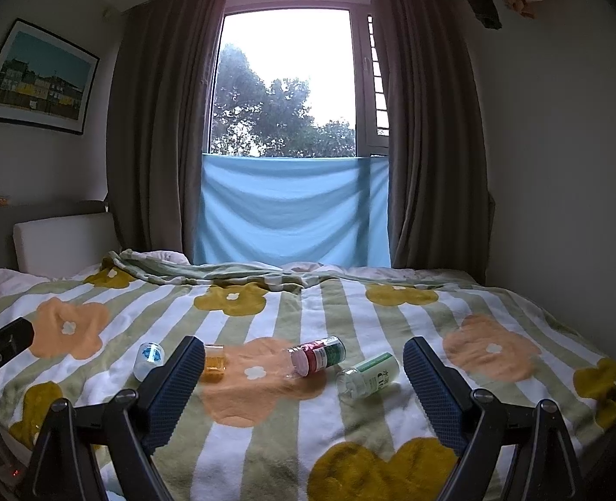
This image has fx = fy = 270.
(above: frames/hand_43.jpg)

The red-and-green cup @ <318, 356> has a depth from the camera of 0.45 m.
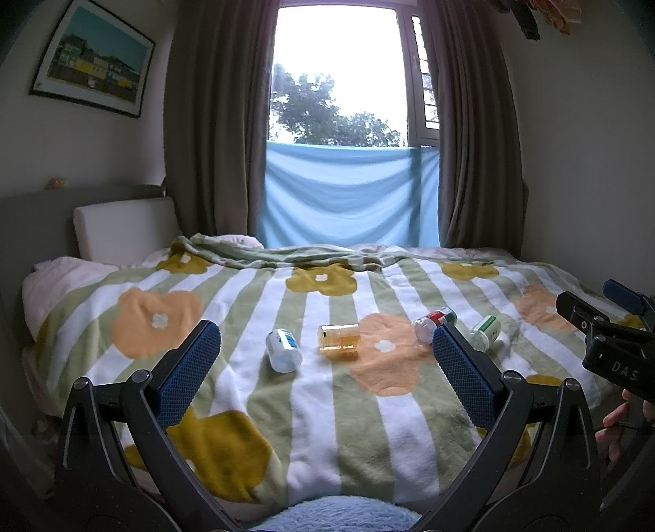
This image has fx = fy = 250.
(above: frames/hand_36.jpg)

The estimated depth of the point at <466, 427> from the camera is 0.28 m.
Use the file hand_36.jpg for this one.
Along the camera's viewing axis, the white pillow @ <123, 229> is 0.75 m out.
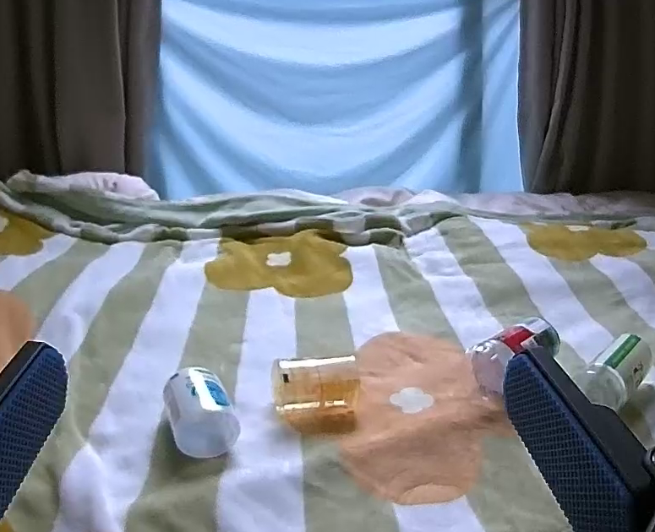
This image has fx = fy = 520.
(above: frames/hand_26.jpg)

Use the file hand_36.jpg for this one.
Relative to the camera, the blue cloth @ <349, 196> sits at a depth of 1.36 m.
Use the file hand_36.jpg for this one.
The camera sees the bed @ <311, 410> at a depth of 0.35 m.
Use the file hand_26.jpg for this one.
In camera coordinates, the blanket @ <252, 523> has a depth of 0.38 m.
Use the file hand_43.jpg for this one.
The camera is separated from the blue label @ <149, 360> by 0.36 m.
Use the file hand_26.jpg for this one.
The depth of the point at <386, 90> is 1.34 m.
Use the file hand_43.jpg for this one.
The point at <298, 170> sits 1.34 m from the camera.
